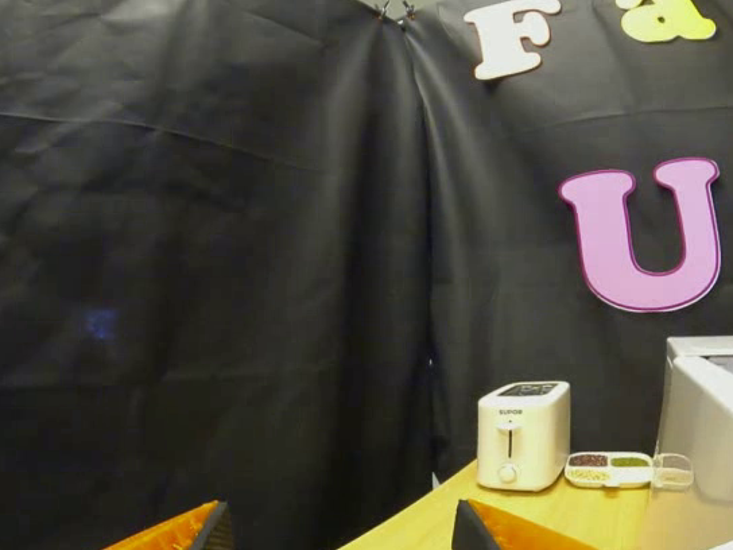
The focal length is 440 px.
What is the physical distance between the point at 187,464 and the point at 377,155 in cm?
71.0

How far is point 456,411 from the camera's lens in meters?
0.826

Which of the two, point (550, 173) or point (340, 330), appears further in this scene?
point (550, 173)

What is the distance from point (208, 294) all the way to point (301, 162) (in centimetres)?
30.0

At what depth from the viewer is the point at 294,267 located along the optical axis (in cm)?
62.8

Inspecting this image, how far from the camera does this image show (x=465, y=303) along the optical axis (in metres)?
0.864

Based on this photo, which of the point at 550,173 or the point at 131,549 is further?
the point at 550,173

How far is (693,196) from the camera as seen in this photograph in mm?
565

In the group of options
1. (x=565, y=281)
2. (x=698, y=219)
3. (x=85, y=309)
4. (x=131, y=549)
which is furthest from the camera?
(x=565, y=281)

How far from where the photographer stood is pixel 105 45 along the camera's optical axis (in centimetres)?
43.1

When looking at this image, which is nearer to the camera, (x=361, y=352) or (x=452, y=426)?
(x=361, y=352)

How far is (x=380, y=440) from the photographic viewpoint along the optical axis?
0.721 m

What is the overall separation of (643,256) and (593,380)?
0.268 meters

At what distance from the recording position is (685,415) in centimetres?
25.7

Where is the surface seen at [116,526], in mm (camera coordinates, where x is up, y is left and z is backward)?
(-323, 286, -354)

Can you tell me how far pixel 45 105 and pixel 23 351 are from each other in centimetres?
32.4

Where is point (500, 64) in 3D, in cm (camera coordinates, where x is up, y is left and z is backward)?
(56.8, -31.9, -87.2)

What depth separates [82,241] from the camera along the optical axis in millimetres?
401

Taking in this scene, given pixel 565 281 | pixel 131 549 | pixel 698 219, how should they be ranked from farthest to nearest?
pixel 565 281 > pixel 698 219 > pixel 131 549

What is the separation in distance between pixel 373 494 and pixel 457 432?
23.3 centimetres

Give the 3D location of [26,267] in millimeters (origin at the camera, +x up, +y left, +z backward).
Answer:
(20, 350, -347)

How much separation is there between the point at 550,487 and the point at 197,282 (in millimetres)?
592

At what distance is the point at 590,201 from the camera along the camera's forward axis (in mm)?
718
